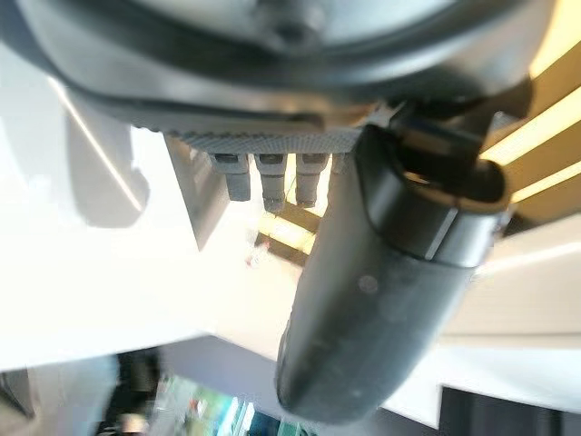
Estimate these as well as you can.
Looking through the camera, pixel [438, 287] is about 61 millimetres away.
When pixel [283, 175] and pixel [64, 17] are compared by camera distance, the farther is pixel [283, 175].
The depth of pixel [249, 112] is 67 millimetres.
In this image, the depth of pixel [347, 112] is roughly 65 millimetres.
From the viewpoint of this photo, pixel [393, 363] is 78 millimetres away.
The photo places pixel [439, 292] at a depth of 62 millimetres.
